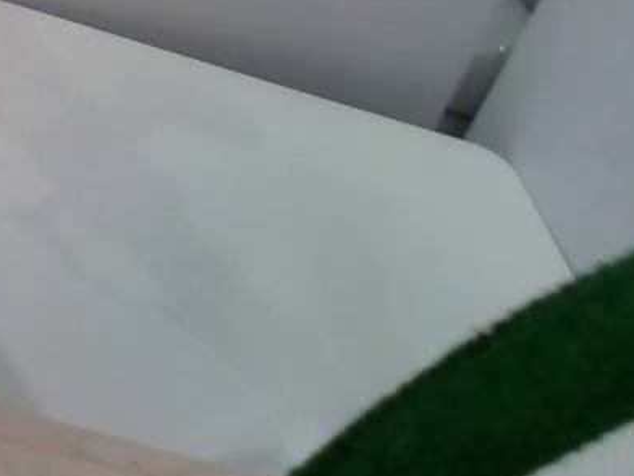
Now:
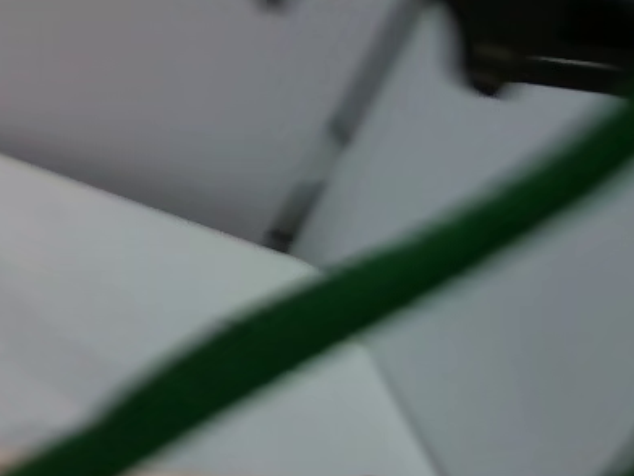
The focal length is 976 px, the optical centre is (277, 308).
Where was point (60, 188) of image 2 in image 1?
[223, 81]
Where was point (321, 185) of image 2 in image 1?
[503, 55]
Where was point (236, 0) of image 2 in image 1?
out of view
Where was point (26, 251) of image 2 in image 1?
[191, 157]
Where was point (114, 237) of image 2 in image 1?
[279, 132]
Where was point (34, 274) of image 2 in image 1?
[200, 182]
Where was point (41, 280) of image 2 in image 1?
[207, 189]
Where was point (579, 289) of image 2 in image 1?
out of view
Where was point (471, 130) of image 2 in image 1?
out of view
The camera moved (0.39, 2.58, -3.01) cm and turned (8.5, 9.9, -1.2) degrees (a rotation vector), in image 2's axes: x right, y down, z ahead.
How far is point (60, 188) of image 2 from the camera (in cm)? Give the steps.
Match in image 1: (223, 81)
Lens distortion: small
With the camera's turn undone = (223, 81) rotated by (-8.5, -9.9, 1.2) degrees = (57, 223)
Shift in y = 223 - 188 = 35 px
Pixels from centre = 223 - 308 = -85 px
Depth = (focal length · move down - pixels from centre · move ahead) / shift = (976 · 2.58 - (-85) · (-3.01)) / 35 = (2518.08 - 255.85) / 35 = 2262.23 / 35 = 64.6 cm
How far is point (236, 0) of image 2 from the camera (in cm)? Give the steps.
Match in image 1: out of view, so can't triangulate
Depth by eye ≈ 66.1 cm
